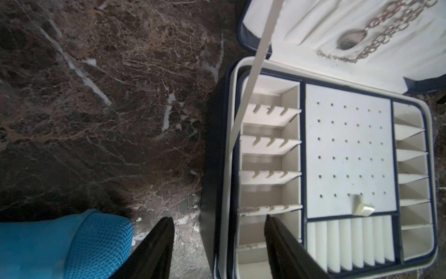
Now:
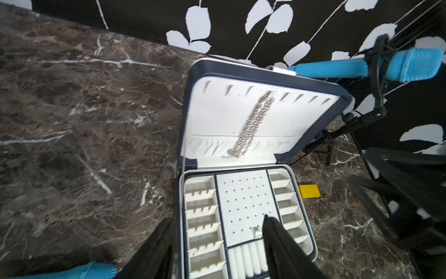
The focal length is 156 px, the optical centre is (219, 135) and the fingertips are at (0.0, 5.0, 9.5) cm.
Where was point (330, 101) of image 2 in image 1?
out of view
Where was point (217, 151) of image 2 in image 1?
[316, 34]
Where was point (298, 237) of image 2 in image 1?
[408, 226]
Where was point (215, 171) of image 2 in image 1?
[304, 77]
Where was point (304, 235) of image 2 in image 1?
[420, 224]
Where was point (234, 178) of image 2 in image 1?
[335, 100]
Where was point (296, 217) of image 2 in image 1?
[416, 194]
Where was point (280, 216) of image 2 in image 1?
[398, 185]
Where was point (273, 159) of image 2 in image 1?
[403, 87]
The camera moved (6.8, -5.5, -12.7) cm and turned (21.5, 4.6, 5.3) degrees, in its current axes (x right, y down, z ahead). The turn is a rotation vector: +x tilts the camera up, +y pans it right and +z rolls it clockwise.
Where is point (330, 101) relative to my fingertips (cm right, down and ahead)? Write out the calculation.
Same point in image 1: out of view, so can't triangulate
Depth by eye ≈ 22.6 cm
Right of the camera ≈ 16.2 cm
Down from the camera ≈ -4.5 cm
Offset = (right, down, depth) − fingertips = (16.2, -4.5, 22.6) − (0.0, 5.0, 9.5) = (16.2, -9.5, 13.1) cm
Between the fingers? no
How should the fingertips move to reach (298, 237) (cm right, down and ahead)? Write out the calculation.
Same point in image 1: (408, 226)
Lens distortion: small
Corrected for the turn = (408, 226) rotated by (-21.5, -4.6, -5.3) degrees = (445, 289)
Shift in x = 445 − 298 = 147 px
Pixels from centre = 445 − 219 = 226 px
Depth = (focal length × move right − pixels from centre × move ahead) / shift = (156 × 6.8 − 226 × (-12.7)) / 147 = (1060.8 − (-2870.2)) / 147 = 3931 / 147 = 26.7 cm
Right of the camera ≈ 13.6 cm
Down from the camera ≈ 16.5 cm
Offset = (right, down, depth) − fingertips = (13.6, 16.5, 26.7) − (0.0, 5.0, 9.5) = (13.6, 11.5, 17.2) cm
Between the fingers? no
